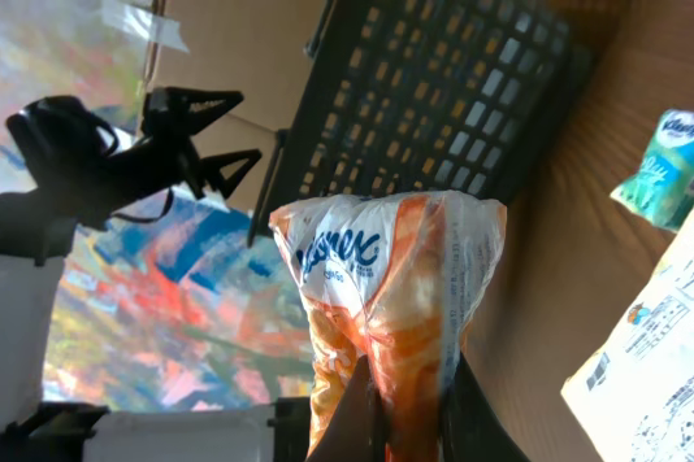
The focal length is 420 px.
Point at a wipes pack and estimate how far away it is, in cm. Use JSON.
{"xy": [693, 140], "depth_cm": 26.1}
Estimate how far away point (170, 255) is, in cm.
101.8
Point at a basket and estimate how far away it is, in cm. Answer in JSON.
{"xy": [447, 78], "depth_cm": 42.8}
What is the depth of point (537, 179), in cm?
48.1
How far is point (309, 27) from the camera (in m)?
0.797
